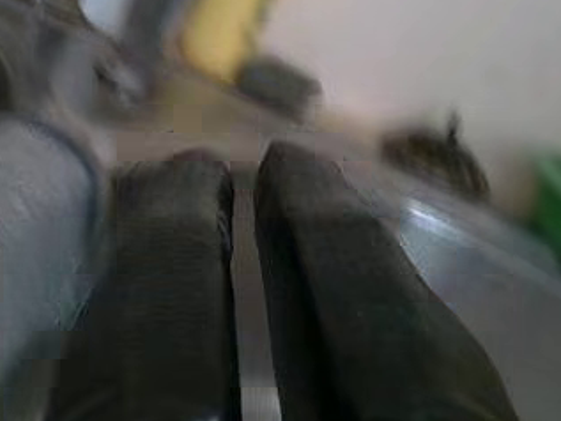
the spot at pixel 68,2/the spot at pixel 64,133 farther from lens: spot at pixel 68,2
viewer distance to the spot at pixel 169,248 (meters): 0.07
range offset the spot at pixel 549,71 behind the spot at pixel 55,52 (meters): 0.09
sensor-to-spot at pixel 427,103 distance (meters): 0.50
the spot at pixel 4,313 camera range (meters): 0.23
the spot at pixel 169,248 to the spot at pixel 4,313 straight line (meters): 0.18
